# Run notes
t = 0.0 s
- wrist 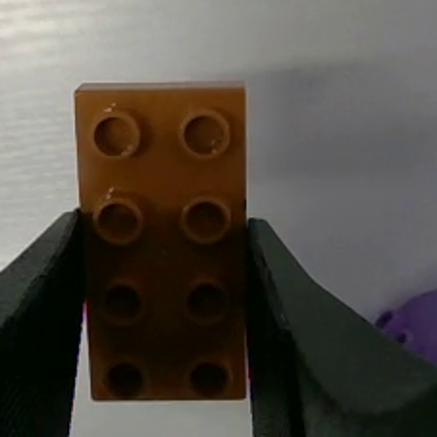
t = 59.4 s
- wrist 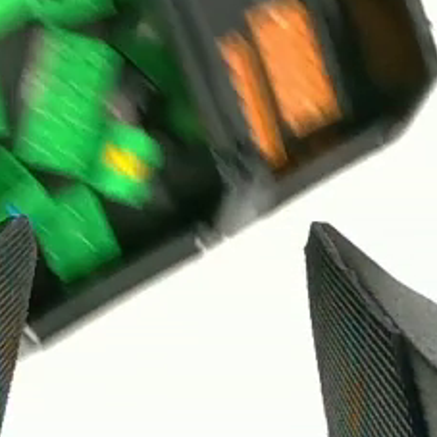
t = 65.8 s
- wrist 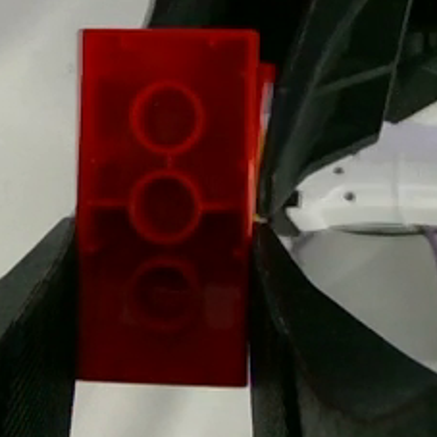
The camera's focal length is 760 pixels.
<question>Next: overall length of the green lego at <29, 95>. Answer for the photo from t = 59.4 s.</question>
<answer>About 6.5 cm</answer>
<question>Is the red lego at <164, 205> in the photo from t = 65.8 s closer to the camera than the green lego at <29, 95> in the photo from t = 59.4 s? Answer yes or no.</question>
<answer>Yes</answer>
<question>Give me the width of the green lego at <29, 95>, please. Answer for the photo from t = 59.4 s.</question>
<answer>About 4.2 cm</answer>
